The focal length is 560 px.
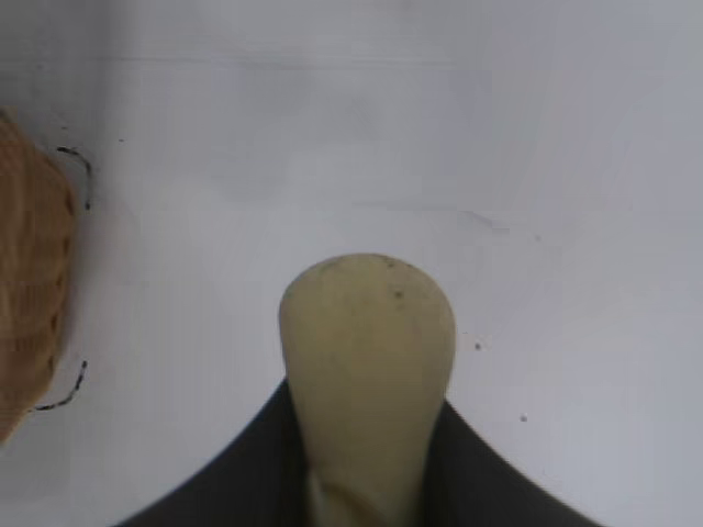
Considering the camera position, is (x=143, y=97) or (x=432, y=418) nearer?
(x=432, y=418)

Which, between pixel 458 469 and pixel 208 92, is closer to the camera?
pixel 458 469

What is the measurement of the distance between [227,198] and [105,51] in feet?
0.35

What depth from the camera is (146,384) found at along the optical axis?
317 millimetres

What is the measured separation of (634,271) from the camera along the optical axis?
0.985ft

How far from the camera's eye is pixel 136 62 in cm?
31.4

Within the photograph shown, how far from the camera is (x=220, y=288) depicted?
314 mm

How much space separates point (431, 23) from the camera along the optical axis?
0.998 ft

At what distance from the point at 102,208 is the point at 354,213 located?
0.14m

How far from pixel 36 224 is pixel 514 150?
23.5cm

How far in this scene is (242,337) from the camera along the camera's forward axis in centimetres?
31.3

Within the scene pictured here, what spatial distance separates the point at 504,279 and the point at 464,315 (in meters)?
0.03

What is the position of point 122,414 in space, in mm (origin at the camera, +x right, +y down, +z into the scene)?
(-130, 92, 318)

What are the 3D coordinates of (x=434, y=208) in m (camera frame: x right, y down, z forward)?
(0.043, -0.023, 0.305)

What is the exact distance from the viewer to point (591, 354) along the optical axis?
302mm

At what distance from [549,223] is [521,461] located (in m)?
0.13

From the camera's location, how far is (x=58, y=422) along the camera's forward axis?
0.32 meters

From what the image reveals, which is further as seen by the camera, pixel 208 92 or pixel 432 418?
pixel 208 92

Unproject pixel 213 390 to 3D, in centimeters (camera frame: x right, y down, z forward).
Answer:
(-7.9, 7.7, 31.5)

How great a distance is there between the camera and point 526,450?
30.5cm

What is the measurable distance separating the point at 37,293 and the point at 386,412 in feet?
0.76
